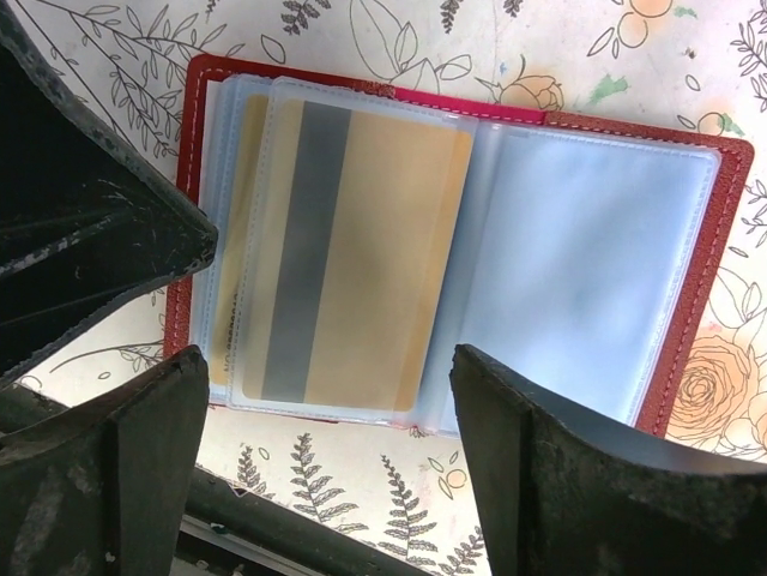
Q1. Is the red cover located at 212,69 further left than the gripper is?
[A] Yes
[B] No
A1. [A] Yes

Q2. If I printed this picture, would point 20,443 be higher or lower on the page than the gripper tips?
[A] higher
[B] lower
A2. [B] lower

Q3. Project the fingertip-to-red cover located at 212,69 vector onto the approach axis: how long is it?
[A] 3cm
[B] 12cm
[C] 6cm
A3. [C] 6cm

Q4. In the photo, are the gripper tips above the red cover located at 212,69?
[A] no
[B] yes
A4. [A] no

